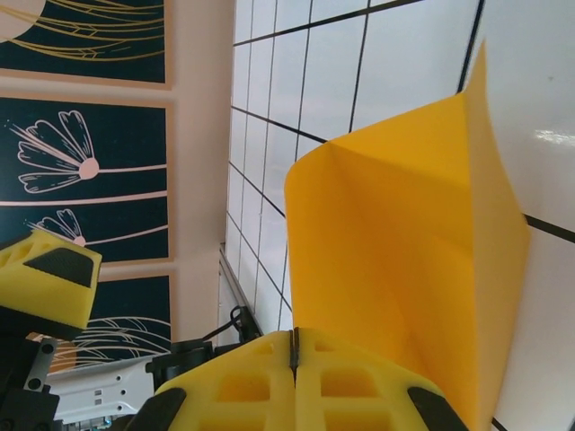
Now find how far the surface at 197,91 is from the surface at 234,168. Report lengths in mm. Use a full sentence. The direct distance between the surface at 234,168 and the surface at 197,91 works out to 157 millimeters.
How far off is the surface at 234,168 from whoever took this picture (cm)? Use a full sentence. Relative to the camera, the surface at 234,168 sits at a depth of 63.2 centimeters.
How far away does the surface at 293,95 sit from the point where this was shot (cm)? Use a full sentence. In this image, the depth of the surface at 293,95 is roughly 38.0 centimeters.
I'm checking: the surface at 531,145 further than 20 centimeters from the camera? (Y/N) N
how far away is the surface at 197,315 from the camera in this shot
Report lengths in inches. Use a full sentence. The surface at 197,315 is at a depth of 32.5 inches.
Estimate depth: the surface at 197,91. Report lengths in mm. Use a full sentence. The camera sees the surface at 197,91 at a depth of 638 millimeters.
